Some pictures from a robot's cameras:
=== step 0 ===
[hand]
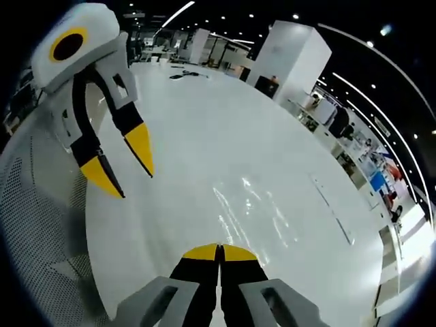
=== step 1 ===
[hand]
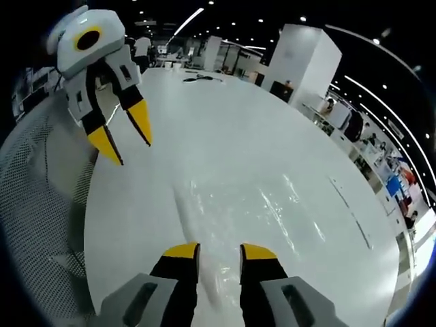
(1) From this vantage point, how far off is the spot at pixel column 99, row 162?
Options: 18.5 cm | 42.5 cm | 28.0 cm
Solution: 18.5 cm
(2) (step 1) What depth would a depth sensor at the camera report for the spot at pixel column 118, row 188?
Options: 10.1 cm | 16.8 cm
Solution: 16.8 cm
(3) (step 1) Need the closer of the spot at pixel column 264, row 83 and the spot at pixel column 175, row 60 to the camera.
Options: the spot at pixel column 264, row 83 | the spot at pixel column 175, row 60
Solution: the spot at pixel column 264, row 83
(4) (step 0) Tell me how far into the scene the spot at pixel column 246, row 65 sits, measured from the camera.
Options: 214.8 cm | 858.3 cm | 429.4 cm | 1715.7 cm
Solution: 429.4 cm
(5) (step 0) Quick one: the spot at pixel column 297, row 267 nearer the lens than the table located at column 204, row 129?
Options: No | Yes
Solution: Yes
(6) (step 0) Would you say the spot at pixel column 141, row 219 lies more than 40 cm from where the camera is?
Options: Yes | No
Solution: No
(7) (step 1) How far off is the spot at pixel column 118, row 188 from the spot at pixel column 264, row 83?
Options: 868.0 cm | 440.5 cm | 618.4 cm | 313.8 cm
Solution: 313.8 cm
